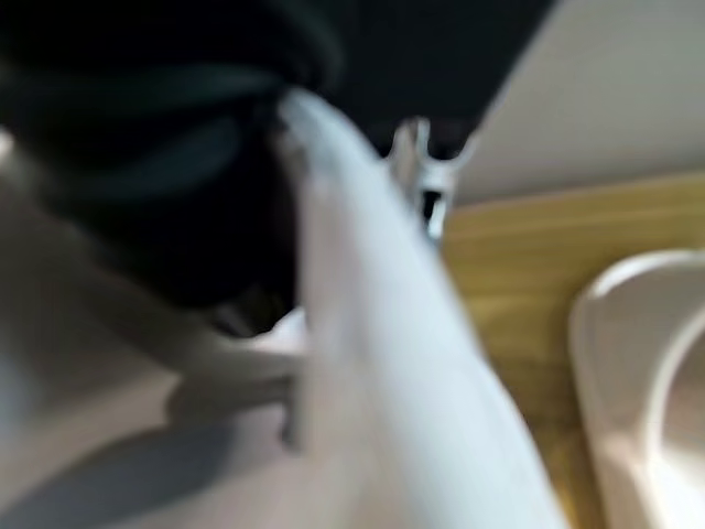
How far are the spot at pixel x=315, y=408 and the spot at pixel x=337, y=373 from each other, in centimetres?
1.6 cm.
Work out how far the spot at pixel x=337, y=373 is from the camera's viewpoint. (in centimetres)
6.6 cm.
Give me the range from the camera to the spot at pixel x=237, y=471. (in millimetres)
111 mm.
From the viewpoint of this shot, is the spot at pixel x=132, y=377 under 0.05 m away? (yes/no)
No.
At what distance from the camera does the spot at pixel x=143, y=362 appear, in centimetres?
9.7 cm.
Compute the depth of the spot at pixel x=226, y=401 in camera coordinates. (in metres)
0.105 m.
